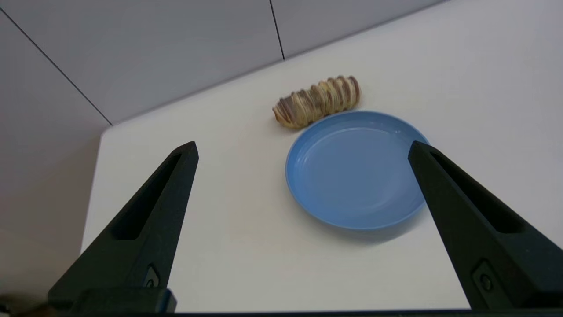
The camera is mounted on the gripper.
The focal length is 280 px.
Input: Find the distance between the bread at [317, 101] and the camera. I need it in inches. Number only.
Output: 18.4
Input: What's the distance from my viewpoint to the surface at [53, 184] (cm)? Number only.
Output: 66.1
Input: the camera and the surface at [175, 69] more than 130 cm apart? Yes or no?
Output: No
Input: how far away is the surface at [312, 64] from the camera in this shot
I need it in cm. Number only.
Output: 60.3
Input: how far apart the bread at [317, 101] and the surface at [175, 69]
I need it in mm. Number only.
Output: 308
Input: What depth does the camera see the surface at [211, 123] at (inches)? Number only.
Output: 21.8
